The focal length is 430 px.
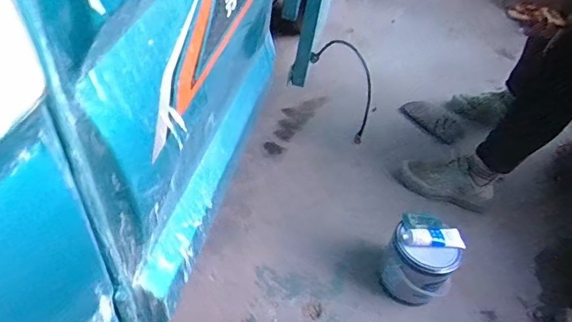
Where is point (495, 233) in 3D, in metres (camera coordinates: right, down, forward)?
(0.649, 0.225, 1.328)

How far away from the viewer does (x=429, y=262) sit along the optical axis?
0.956m

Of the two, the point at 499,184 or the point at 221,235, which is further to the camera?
the point at 499,184

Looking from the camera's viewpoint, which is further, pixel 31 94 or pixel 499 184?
pixel 499 184

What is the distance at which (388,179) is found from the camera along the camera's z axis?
136.6 centimetres

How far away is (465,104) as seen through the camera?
1665mm

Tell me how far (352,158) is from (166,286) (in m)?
0.894

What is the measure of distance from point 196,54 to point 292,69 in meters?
0.835

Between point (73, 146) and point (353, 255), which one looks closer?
point (73, 146)

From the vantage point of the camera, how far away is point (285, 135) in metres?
1.495

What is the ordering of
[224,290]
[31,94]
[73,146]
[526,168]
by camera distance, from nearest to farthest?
1. [31,94]
2. [73,146]
3. [224,290]
4. [526,168]

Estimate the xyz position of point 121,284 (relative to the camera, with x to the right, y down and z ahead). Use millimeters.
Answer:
(-192, 145, 501)

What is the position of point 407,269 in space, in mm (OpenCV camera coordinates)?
(278, 247, 977)

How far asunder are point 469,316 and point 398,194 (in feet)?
1.393

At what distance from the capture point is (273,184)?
1.374 m

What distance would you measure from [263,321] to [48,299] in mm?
685

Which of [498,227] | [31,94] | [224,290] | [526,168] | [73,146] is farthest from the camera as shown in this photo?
[498,227]

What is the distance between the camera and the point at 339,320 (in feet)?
3.295

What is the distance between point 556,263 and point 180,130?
3.861 ft

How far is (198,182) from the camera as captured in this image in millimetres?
674

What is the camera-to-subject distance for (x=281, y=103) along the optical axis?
1.567m

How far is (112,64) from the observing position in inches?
14.38

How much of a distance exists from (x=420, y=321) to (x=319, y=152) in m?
0.578
